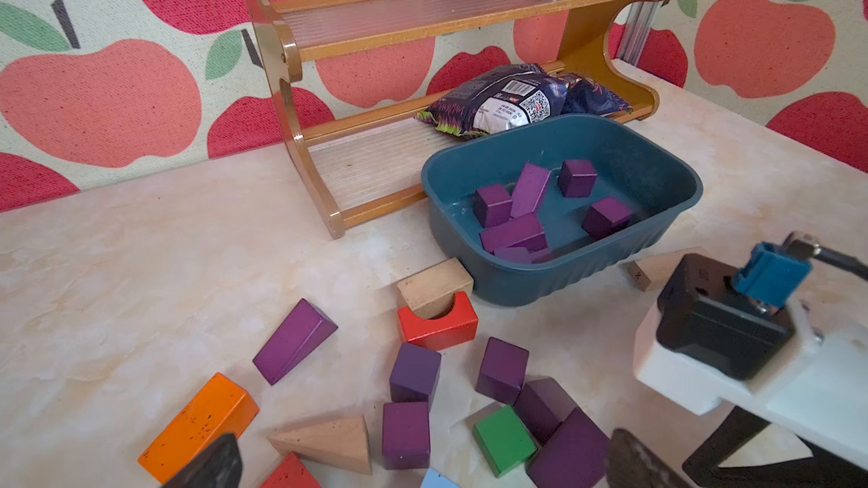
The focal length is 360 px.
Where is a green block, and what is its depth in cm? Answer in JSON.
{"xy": [502, 436], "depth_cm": 23.3}
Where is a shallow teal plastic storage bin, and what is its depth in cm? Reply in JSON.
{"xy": [642, 175], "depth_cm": 37.6}
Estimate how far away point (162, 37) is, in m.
0.41
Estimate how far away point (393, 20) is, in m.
0.34
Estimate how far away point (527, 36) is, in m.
0.58
